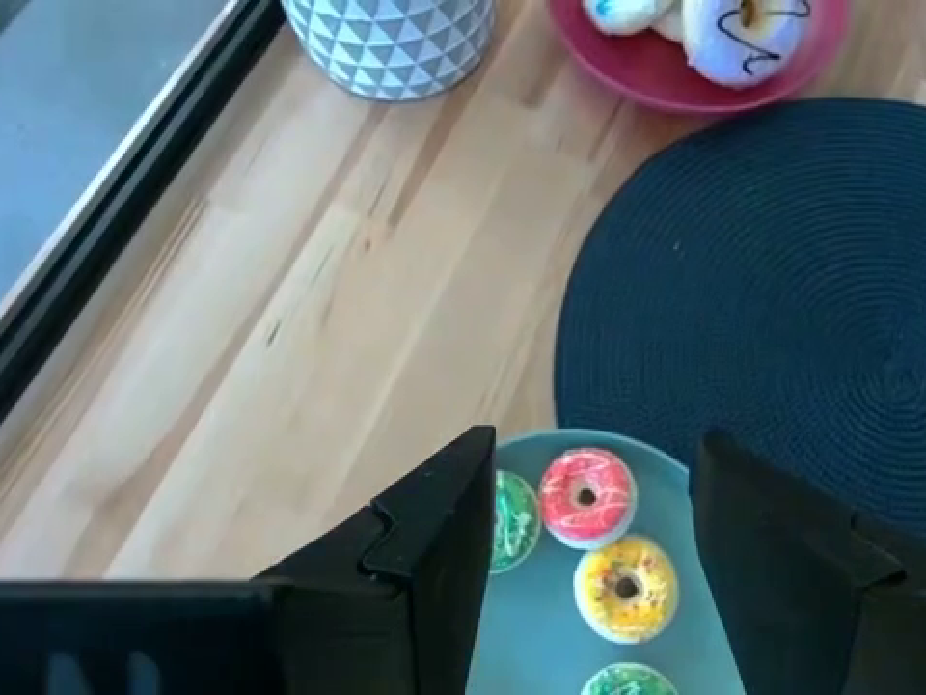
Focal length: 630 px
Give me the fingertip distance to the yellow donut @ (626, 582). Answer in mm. approx. 224 millimetres
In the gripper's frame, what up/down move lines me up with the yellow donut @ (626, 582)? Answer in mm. down: 158 millimetres
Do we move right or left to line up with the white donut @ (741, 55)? right
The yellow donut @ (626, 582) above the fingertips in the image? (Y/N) N
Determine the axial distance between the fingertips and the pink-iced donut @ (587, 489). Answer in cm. approx. 17.5 centimetres
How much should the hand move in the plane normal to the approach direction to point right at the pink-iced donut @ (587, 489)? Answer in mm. right: 9 millimetres and down: 115 millimetres
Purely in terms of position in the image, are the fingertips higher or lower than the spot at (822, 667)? higher
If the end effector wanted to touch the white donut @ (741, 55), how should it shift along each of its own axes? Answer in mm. right: 113 millimetres, up: 99 millimetres and forward: 340 millimetres
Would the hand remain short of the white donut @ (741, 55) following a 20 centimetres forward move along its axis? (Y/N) Y
